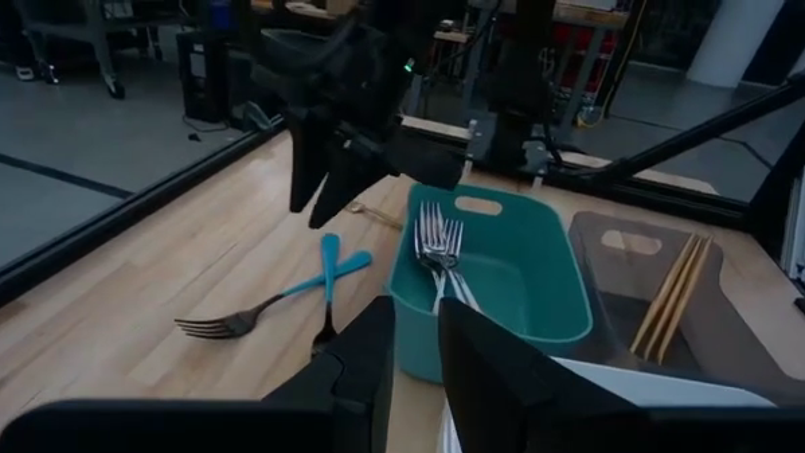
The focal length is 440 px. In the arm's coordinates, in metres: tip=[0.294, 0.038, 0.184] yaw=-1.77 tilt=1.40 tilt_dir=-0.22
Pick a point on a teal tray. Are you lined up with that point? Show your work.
Teal tray: pixel (540, 288)
Where the gripper would land if lowered vertically: below the image
Gap right in the image: about 0.158 m
Gap up in the image: about 0.246 m
Image right, in the arm's axes = (cos(yaw), sin(yaw)) = (cos(-1.77), sin(-1.77)) = (-0.198, -0.980)
Image up, in the arm's axes = (-sin(yaw), cos(yaw)) = (0.980, -0.198)
Move = gap right * image right + gap up * image up = 0.158 * (-0.198, -0.980) + 0.246 * (0.980, -0.198) = (0.210, -0.204) m
New position = tip + move = (0.294, 0.038) + (0.210, -0.204) = (0.504, -0.166) m
Length of the move = sqrt(0.210^2 + (-0.204)^2) = 0.293 m
Lined up (within 0.02 m)? 0.293 >= 0.02, so no
